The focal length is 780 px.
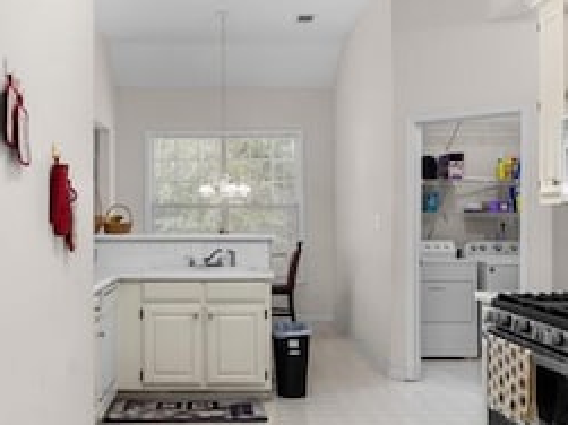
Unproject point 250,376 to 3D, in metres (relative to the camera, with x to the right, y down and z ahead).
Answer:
(-0.24, 1.12, 5.25)

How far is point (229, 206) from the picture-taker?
891 cm

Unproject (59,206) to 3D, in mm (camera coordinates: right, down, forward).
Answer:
(-854, -21, 2901)

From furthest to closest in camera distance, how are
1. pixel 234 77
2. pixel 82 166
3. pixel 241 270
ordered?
pixel 234 77 > pixel 241 270 > pixel 82 166

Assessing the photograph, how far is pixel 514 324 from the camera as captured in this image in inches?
124

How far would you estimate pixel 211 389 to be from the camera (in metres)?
5.29

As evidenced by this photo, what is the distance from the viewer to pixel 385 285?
635 cm

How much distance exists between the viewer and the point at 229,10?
703cm

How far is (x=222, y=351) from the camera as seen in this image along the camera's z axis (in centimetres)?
527

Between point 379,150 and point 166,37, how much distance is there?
2688 mm

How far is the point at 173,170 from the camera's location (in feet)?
29.2

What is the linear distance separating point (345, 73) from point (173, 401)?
14.1 feet

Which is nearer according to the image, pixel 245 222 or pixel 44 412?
pixel 44 412

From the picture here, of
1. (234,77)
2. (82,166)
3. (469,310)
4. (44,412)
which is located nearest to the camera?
(44,412)

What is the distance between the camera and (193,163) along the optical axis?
8952 mm

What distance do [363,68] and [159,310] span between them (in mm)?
3216

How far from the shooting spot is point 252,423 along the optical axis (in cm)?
467

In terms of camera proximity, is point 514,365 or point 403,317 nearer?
point 514,365

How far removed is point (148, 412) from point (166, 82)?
480 cm

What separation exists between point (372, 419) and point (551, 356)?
2265 mm

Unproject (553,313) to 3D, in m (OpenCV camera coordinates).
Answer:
(0.94, 0.36, 2.84)

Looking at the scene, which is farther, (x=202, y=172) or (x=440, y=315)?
(x=202, y=172)

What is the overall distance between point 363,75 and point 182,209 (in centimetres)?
275
